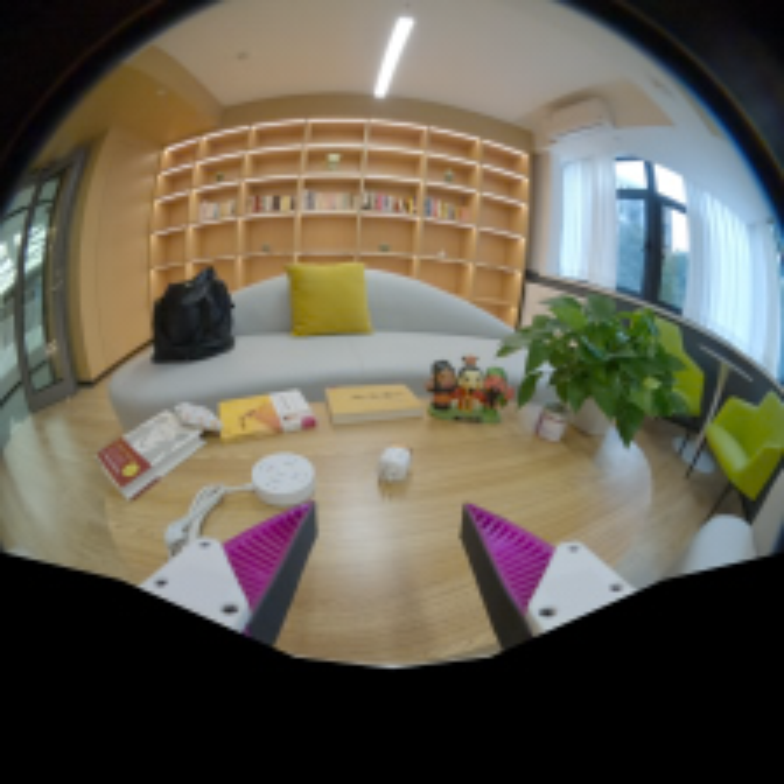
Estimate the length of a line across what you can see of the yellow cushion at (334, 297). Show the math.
Physical size ≈ 35.6 cm
Endpoints: (293, 300), (367, 295)
Apparent size = √((367 − 293)² + (300 − 295)²) = 74 px
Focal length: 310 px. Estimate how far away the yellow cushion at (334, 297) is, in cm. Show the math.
Depth = focal length × physical size ÷ apparent size = 310 × 35.6 ÷ 74 = 149.1 cm
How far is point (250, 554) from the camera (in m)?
0.096
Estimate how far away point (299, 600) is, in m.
0.273
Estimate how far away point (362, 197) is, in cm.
240.4
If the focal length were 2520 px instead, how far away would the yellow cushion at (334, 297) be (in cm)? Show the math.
Depth = focal length × physical size ÷ apparent size = 2520 × 35.6 ÷ 74 = 1212.3 cm
